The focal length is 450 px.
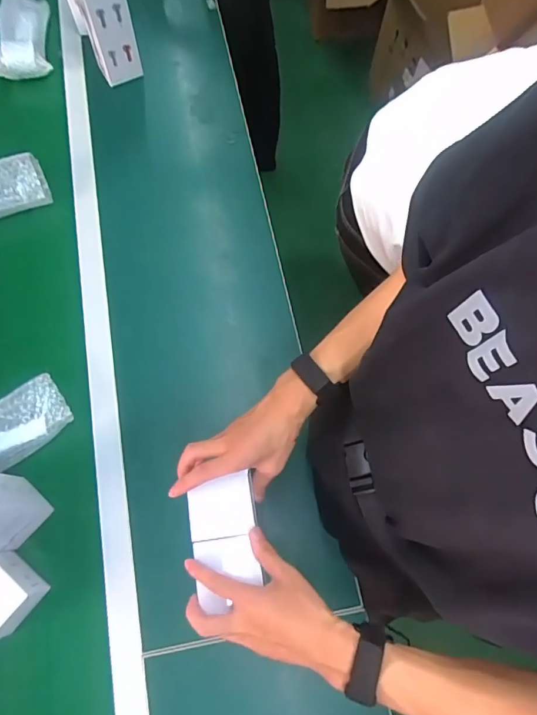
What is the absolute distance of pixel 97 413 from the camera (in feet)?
2.409

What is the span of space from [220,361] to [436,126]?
481mm

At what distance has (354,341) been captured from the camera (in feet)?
1.520

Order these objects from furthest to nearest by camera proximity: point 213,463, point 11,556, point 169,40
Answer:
1. point 169,40
2. point 11,556
3. point 213,463

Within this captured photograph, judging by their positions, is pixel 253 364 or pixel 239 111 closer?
pixel 253 364

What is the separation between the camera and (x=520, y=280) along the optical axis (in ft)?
0.845

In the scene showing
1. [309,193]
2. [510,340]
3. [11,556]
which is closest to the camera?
[510,340]

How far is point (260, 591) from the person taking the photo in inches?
16.87

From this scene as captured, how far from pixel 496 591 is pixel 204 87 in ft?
2.990

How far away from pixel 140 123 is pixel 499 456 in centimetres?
93.8

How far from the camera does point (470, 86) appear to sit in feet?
2.151

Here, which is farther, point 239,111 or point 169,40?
point 169,40

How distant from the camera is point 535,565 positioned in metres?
0.280

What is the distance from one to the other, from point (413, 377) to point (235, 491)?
25.1 cm

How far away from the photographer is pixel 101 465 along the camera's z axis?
2.398ft

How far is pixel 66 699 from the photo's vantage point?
72.9 cm

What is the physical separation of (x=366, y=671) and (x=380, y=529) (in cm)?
11.7

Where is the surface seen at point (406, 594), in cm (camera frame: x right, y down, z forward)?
(15.1, 26.1, 49.8)

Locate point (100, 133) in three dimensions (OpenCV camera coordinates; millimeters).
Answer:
(-344, -456, 919)

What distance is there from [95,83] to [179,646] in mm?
1001

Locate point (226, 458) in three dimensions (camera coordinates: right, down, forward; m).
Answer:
(-0.046, 0.108, 0.476)

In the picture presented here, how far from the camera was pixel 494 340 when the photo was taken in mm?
276

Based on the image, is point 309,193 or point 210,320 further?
point 309,193
